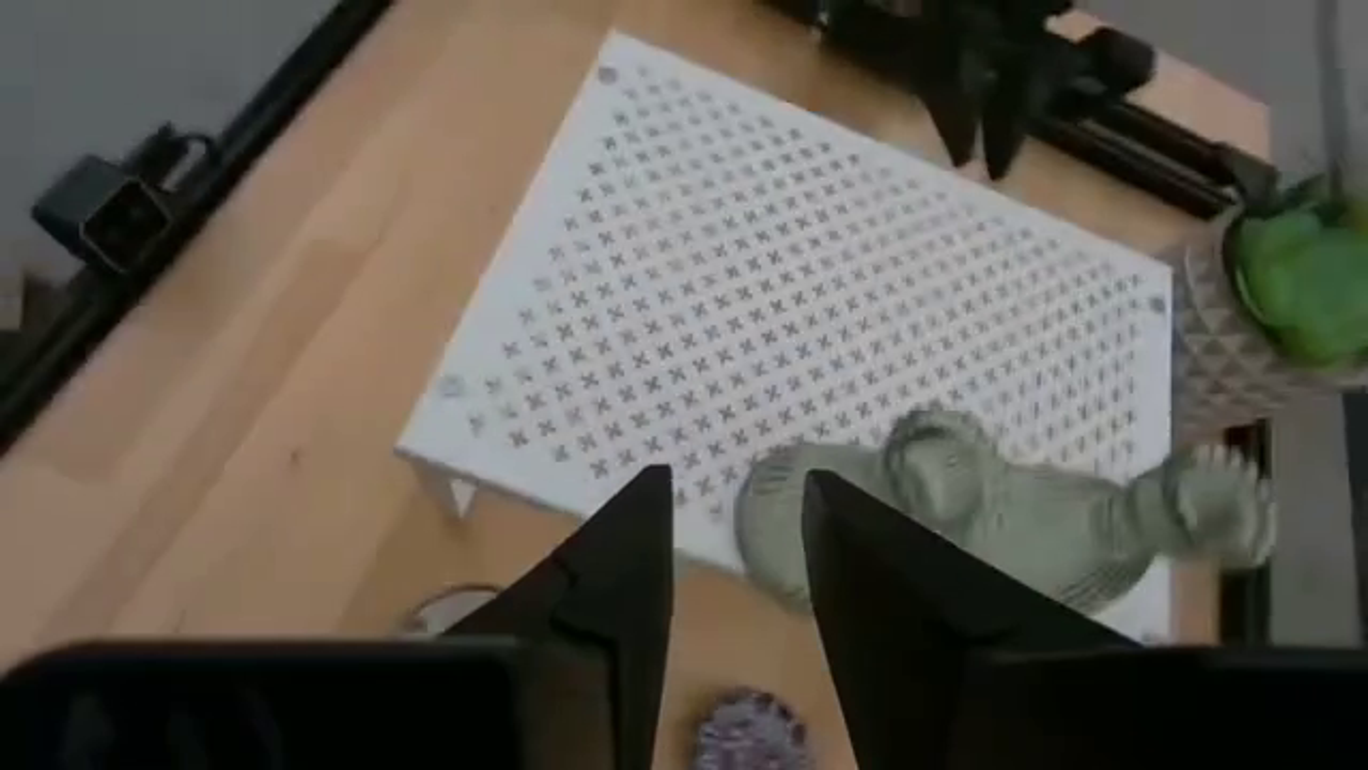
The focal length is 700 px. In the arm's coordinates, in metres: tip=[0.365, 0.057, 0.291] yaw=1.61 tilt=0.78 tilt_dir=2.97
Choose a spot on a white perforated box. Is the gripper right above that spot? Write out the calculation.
White perforated box: at (757, 285)
Where the gripper would land: (586, 627)
Offset right in the image ≈ 0.054 m
Offset up in the image ≈ 0.135 m
Image right, in the arm's axes = (cos(yaw), sin(yaw)) = (cos(1.61), sin(1.61)) = (-0.039, 0.999)
Image up, in the arm's axes = (-sin(yaw), cos(yaw)) = (-0.999, -0.039)
Move = offset right · image right + offset up · image up = 0.054 · (-0.039, 0.999) + 0.135 · (-0.999, -0.039) = (-0.137, 0.049) m
New position = tip + move = (0.365, 0.057) + (-0.137, 0.049) = (0.228, 0.106) m
Length of the move = √((-0.137)² + 0.049²) = 0.145 m
Lined up (within 0.02 m)? 0.145 ≥ 0.02, so no
